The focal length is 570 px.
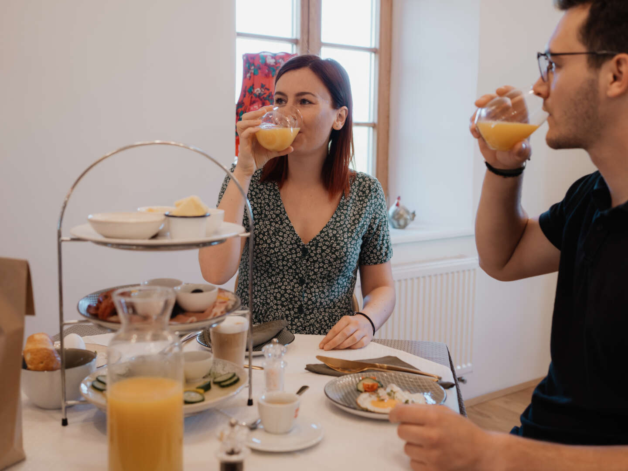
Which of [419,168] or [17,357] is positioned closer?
[17,357]

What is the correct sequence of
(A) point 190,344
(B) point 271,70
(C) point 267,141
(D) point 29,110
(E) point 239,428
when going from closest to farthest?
(E) point 239,428
(A) point 190,344
(C) point 267,141
(D) point 29,110
(B) point 271,70

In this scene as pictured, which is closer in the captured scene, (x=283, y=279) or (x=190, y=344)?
(x=190, y=344)

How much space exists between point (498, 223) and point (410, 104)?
212 cm

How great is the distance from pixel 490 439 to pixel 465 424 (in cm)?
4

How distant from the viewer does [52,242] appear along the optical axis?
2.13 meters

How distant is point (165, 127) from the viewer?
232 cm

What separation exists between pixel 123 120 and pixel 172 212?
1482 mm

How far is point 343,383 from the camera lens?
1.11 metres

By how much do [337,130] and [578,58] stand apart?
105 centimetres

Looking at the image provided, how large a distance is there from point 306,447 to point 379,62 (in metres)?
2.89

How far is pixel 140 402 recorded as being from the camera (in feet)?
2.51

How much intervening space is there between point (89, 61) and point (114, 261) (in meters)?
0.77

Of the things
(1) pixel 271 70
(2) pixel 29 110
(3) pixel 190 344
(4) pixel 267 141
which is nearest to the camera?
(3) pixel 190 344

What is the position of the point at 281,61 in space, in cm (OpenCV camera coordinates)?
(-15, -79, 259)

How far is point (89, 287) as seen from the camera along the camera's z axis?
2.23m

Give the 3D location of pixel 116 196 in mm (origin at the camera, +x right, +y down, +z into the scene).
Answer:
(-780, -154, 2252)

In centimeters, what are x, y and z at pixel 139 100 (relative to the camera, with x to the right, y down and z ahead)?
(-69, -53, 226)

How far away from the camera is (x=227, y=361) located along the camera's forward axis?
3.69 feet

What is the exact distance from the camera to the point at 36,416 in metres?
1.01

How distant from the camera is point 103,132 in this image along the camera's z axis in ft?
7.20

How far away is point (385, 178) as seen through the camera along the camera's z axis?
11.6 feet
